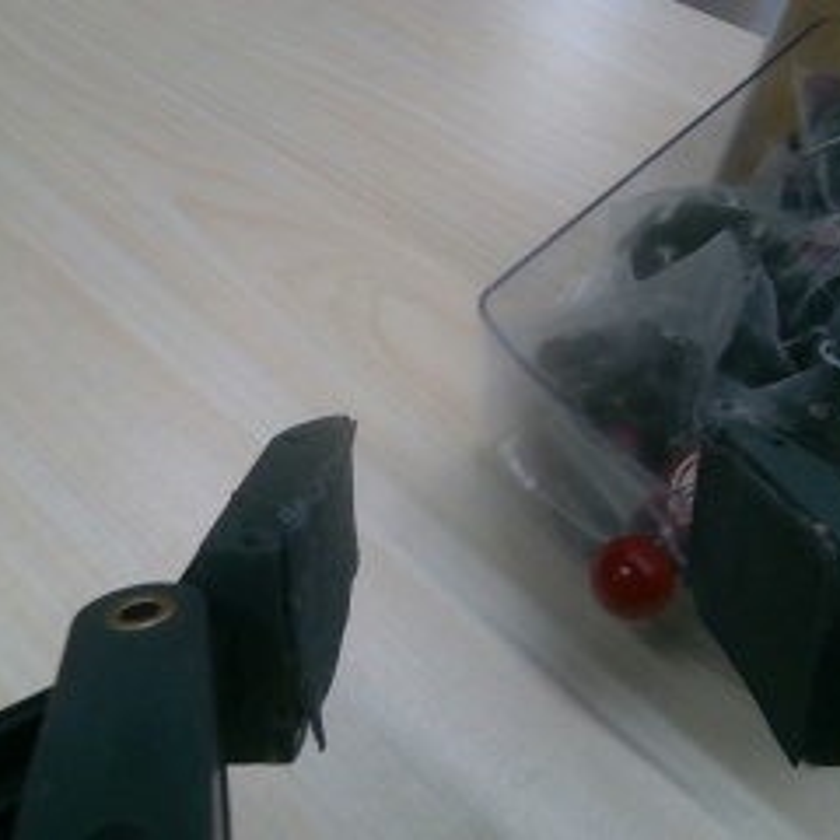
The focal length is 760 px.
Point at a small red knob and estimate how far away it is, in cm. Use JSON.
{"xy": [631, 575], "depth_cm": 15.4}
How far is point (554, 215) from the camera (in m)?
0.30
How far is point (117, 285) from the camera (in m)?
0.24
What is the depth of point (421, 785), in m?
0.16
